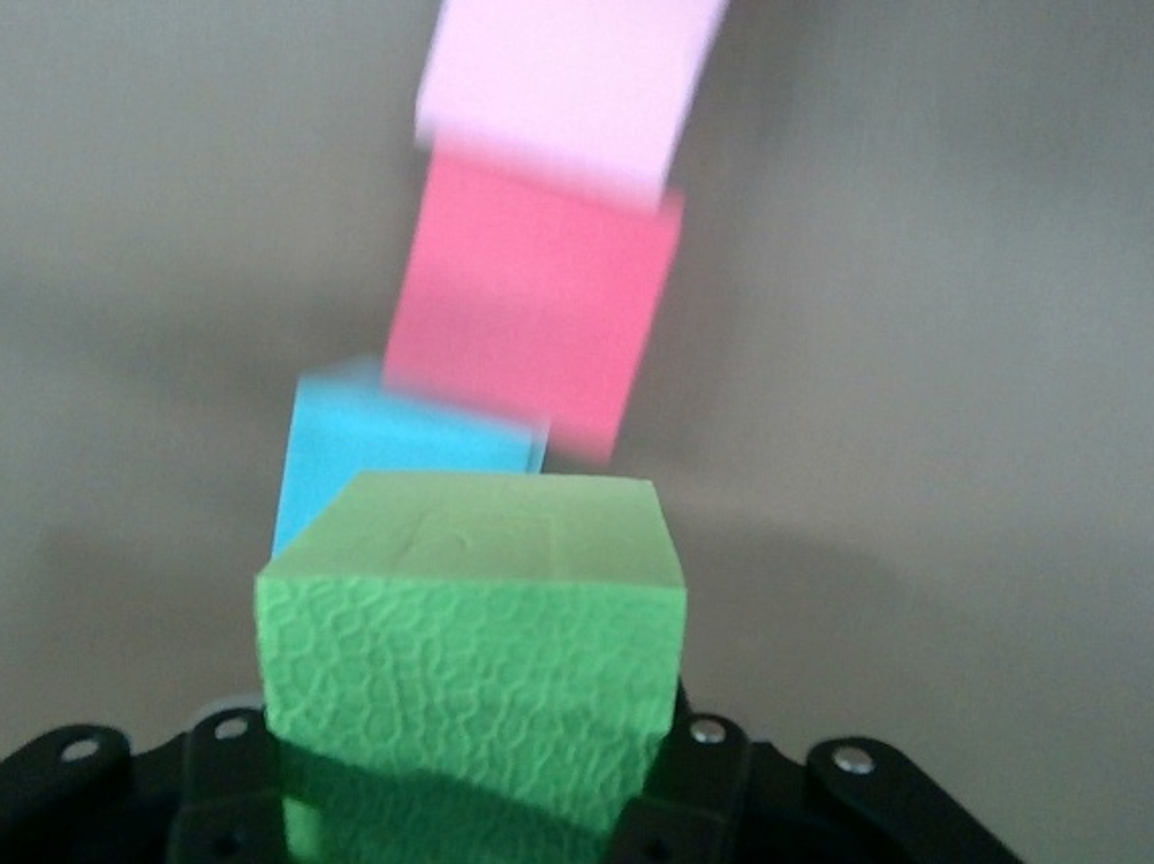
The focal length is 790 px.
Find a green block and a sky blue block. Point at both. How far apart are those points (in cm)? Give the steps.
Green block: at (471, 631), depth ≈ 10.7 cm
Sky blue block: at (355, 426), depth ≈ 19.5 cm
Offset in the image plane ≈ 4.3 cm
Depth offset = 19.5 − 10.7 = 8.8 cm
Straight-line distance = √(offset in the image plane² + depth offset²) = √(4.3² + 8.8²) = 9.8 cm
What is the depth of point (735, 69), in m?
0.222
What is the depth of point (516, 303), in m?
0.184
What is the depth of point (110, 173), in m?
0.249
